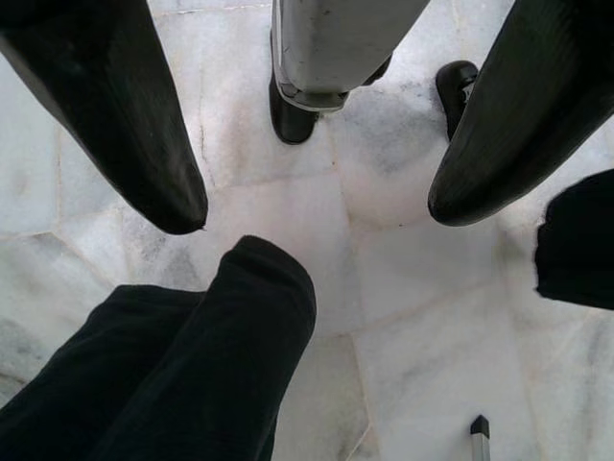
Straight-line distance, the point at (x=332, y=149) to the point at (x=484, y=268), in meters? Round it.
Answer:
~0.33 meters
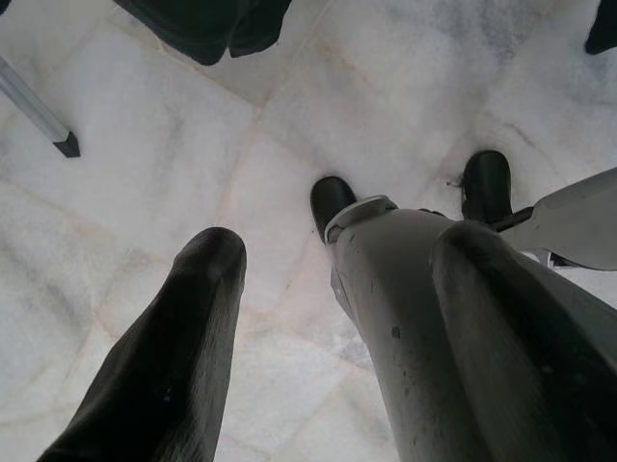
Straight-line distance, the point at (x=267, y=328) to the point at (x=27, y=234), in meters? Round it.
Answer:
~0.40 meters
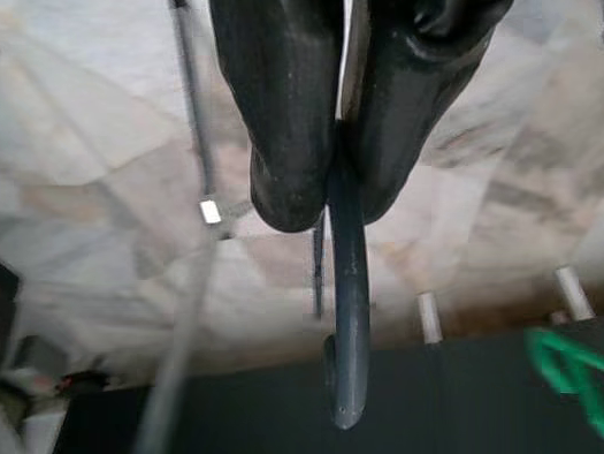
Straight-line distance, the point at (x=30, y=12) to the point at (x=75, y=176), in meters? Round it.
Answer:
~0.34 meters
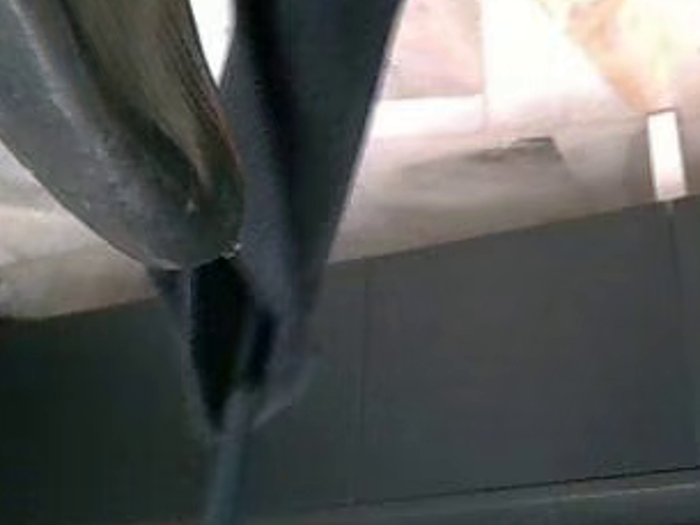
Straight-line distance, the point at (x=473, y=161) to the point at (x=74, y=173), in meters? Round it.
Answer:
~1.20 meters
